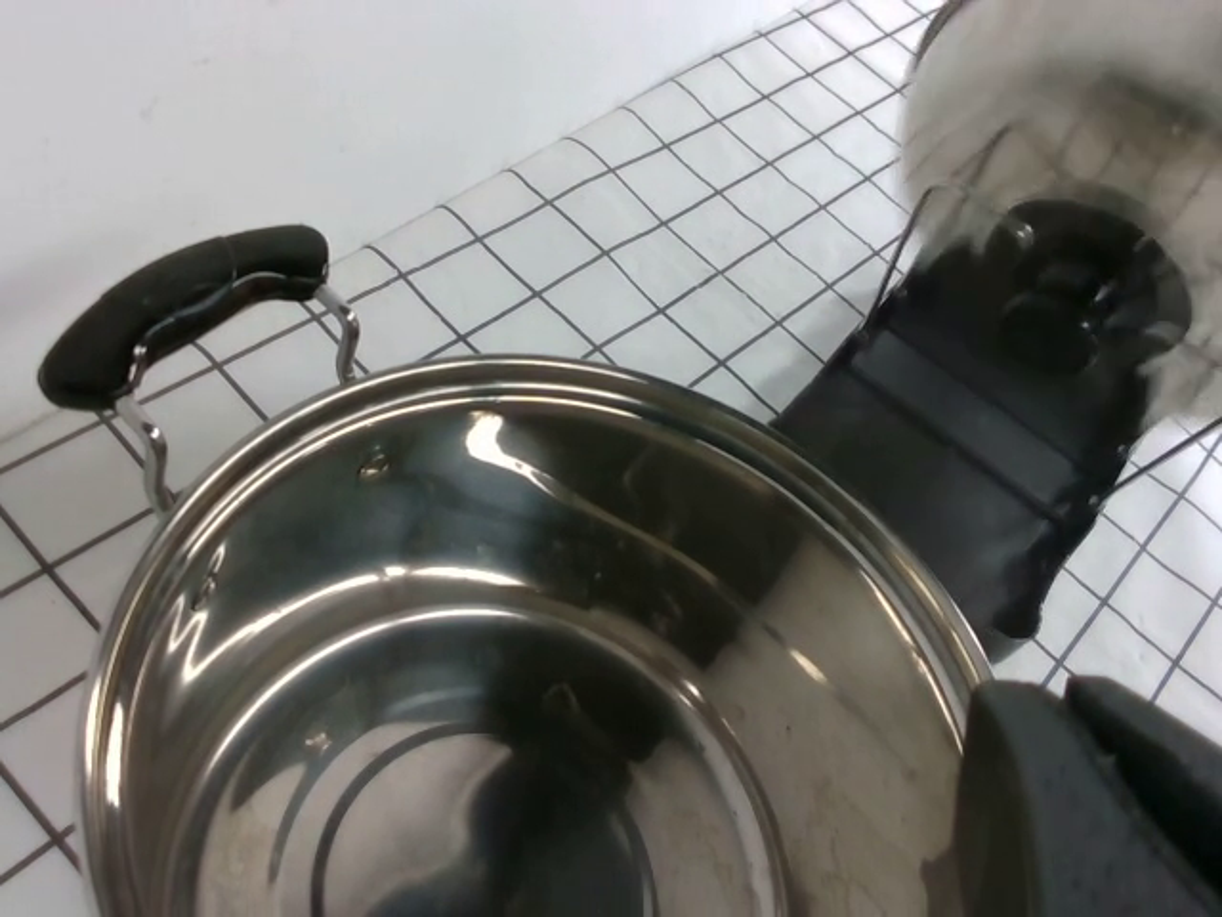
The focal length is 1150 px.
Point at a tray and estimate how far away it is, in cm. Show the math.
Location: (953, 449)
Opposite edges: (903, 281), (1110, 488)
Size in pixels = √((1110 - 903)² + (488 - 281)²) = 293 px
Physical size ≈ 13.8 cm
Distance = focal length × physical size / size in pixels = 1150 × 13.8 / 293 = 54.2 cm
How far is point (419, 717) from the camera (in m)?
0.382
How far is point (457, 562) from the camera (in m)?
0.376
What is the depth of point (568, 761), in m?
0.390
